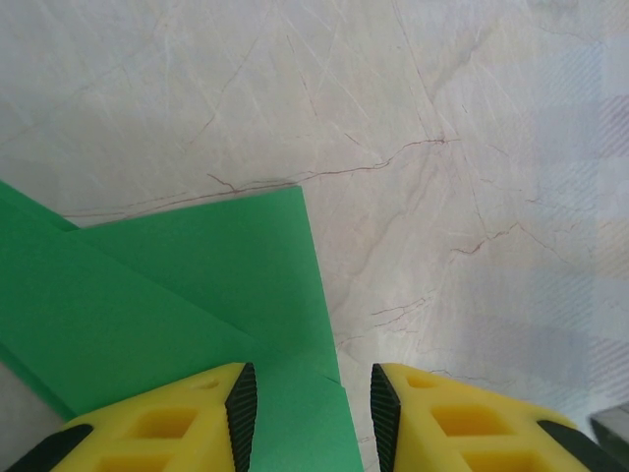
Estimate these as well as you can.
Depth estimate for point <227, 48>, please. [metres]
0.091

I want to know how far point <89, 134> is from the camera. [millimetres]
73

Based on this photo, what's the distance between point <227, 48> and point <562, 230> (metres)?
0.250

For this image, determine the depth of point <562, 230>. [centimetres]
25.2

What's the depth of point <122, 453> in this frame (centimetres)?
5.6

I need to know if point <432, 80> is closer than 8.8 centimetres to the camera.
Nope.

